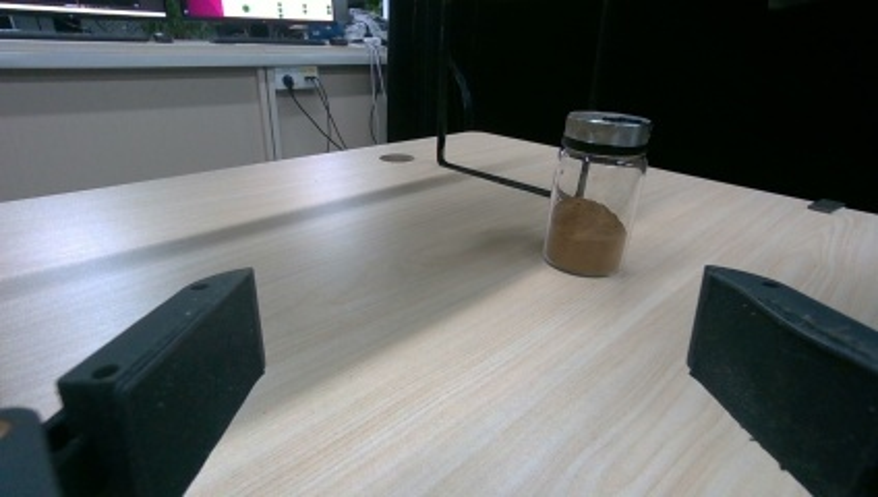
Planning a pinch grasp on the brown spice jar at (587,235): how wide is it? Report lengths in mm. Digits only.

51

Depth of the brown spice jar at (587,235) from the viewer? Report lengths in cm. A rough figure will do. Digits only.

31

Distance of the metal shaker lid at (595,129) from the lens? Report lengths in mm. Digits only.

281

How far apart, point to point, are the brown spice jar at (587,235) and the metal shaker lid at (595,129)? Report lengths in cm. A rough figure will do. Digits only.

7

